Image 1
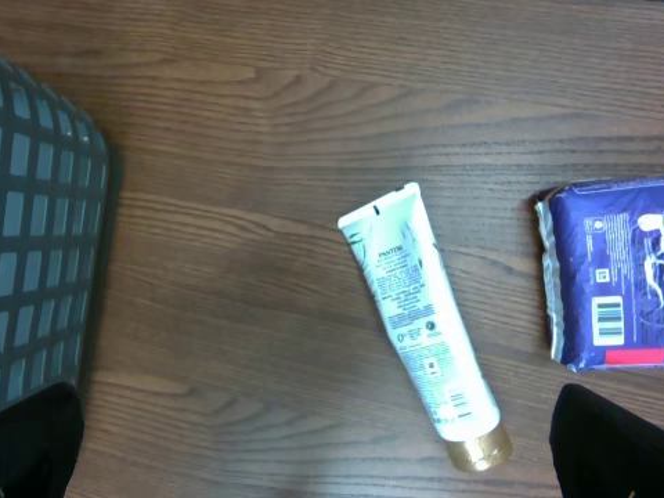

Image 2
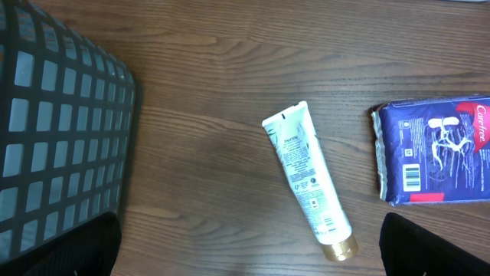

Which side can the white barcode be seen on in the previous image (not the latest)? right
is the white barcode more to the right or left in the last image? right
